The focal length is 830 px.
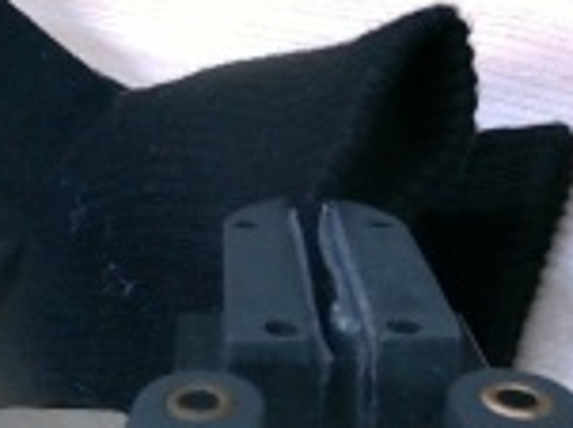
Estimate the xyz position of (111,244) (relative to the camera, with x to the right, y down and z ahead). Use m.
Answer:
(-0.039, 0.007, 0.179)

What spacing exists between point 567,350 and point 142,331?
3.15 inches

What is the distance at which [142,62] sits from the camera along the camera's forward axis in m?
0.239

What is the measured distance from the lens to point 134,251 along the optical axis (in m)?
0.173

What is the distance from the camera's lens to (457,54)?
0.482ft

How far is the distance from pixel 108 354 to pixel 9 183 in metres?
0.065

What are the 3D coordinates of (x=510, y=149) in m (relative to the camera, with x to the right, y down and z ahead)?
(0.042, -0.012, 0.160)

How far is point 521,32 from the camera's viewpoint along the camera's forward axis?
0.180m

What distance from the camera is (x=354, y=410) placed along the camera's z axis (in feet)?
0.257

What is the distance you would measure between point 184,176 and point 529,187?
0.066 meters

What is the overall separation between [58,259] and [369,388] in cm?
12.9

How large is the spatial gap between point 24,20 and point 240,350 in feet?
0.631

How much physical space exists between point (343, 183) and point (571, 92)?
0.218 feet

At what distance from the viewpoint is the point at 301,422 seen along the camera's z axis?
0.247 feet

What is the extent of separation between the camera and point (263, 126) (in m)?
0.151

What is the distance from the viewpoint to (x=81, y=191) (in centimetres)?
19.2

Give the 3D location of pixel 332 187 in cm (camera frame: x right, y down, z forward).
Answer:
(0.7, -0.4, 12.6)

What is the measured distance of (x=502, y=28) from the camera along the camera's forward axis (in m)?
0.183
